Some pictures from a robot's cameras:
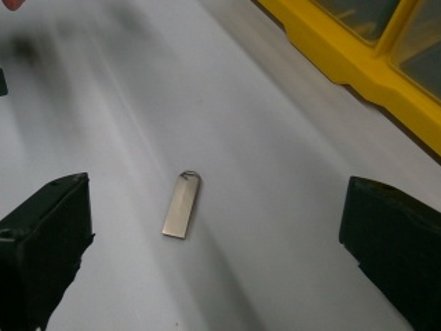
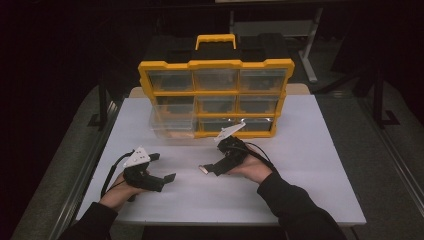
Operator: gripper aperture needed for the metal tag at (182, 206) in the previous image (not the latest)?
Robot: About 1.3 cm.
